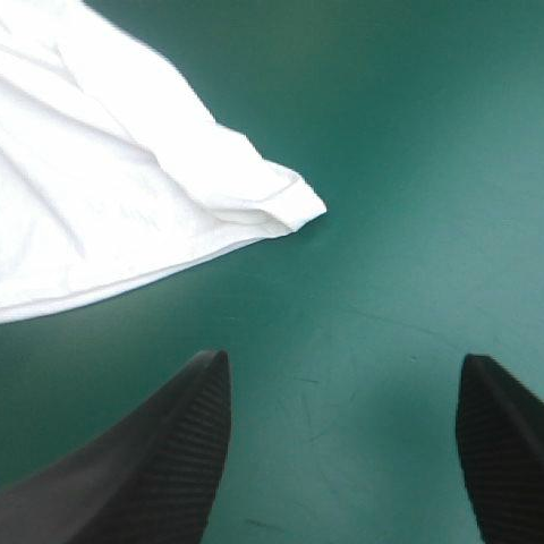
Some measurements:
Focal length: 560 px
(1) How much lateral travel brings the tool tip in line with the white fabric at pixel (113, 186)? Use mm.
Solution: left 144 mm
(2) By how much should the gripper move forward to bring its tips level with the white fabric? Use mm.
Solution: 244 mm
